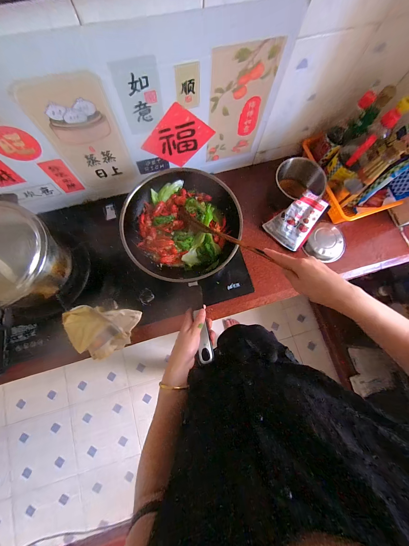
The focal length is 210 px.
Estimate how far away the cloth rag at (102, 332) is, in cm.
57.7
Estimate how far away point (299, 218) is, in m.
0.631
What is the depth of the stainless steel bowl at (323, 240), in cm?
68.7
